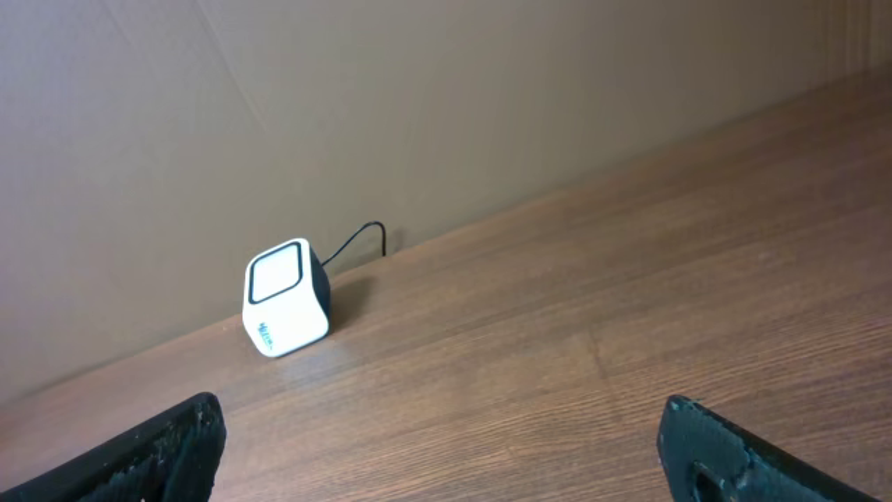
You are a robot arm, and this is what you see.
Give me the fingertip distance to the rounded white scanner at <286, 304>. (Unit: cm)
=> 44.2
